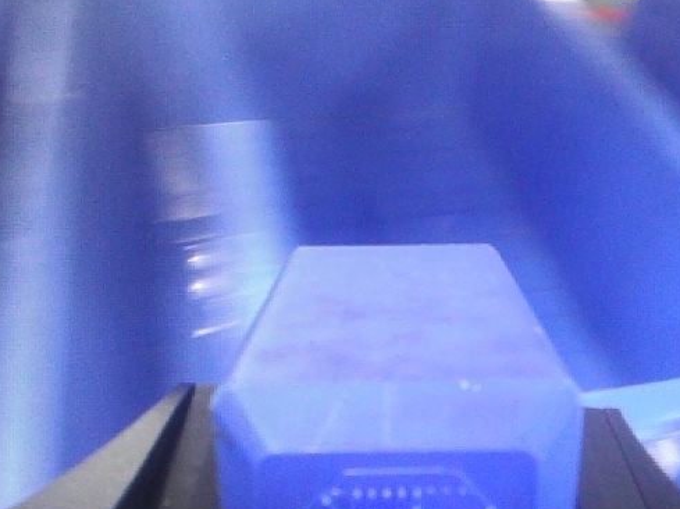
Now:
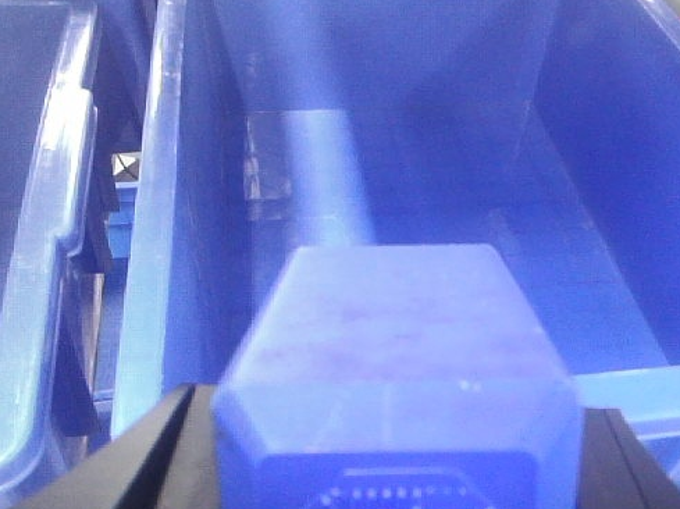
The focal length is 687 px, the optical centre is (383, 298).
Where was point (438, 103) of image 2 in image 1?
[363, 110]
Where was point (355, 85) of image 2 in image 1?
[272, 94]
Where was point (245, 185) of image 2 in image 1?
[156, 206]
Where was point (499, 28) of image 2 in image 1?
[421, 30]
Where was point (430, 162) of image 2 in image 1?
[356, 173]
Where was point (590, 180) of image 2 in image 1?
[521, 186]
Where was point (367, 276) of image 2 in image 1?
moved
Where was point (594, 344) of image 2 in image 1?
hidden
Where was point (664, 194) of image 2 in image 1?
[595, 202]
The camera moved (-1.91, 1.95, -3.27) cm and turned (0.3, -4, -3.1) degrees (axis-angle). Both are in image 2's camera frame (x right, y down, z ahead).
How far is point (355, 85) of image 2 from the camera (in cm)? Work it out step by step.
In image 1: (272, 94)
Lens distortion: small
Corrected for the turn = (272, 94) rotated by (-0.3, 4, 3.1) degrees = (332, 95)
Parallax in x = 332 - 355 = -23 px
Pixels from centre = 332 - 383 = -51 px
Depth = (focal length · move right - pixels from centre · move ahead) / parallax = (687 · (-1.91) - (-51) · (-3.27)) / (-23) = (-1312.17 - 166.77) / (-23) = -1478.94 / (-23) = 64.3 cm
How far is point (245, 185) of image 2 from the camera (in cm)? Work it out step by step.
In image 1: (156, 206)
Lens distortion: small
Corrected for the turn = (156, 206) rotated by (-0.3, 4, 3.1) degrees = (213, 201)
Parallax in x = 213 - 245 = -32 px
Pixels from centre = 213 - 383 = -170 px
Depth = (focal length · move right - pixels from centre · move ahead) / parallax = (687 · (-1.91) - (-170) · (-3.27)) / (-32) = (-1312.17 - 555.9) / (-32) = -1868.07 / (-32) = 58.4 cm
